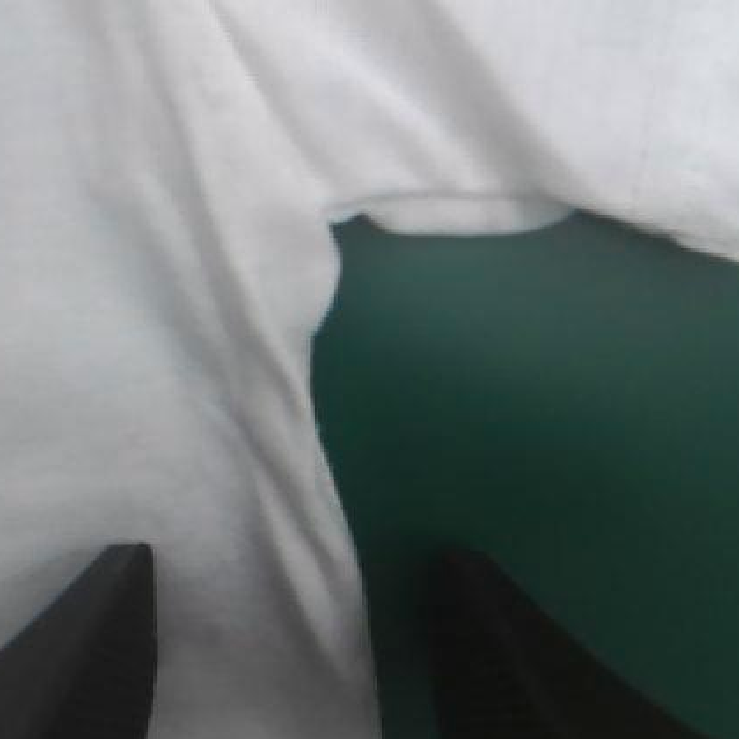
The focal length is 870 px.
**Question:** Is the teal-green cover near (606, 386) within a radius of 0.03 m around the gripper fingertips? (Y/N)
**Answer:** N.

